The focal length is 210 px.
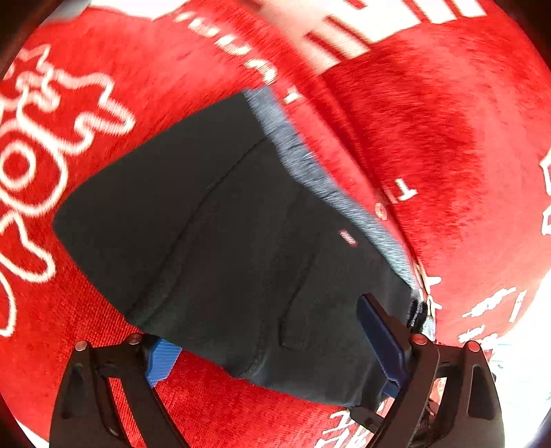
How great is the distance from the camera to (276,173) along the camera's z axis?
0.184 meters

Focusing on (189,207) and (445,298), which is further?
(445,298)

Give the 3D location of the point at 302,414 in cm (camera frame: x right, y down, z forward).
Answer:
(2.7, 17.8, 15.0)

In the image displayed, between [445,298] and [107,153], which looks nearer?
[107,153]

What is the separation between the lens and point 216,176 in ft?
0.474

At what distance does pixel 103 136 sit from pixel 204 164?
0.304 ft

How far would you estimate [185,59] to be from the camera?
153 millimetres

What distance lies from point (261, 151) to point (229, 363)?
6.59 inches

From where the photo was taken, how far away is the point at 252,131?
0.177 m

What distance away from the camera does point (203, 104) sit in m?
0.168

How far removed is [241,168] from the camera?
16.1cm

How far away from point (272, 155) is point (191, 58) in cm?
14.7

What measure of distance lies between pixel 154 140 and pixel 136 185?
3.8cm

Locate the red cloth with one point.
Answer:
(430, 138)

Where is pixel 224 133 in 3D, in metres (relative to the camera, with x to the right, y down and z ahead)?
(-0.041, -0.081, 0.159)

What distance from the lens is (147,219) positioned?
10.8 centimetres

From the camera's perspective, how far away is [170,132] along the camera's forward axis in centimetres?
13.0

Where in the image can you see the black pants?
(241, 241)
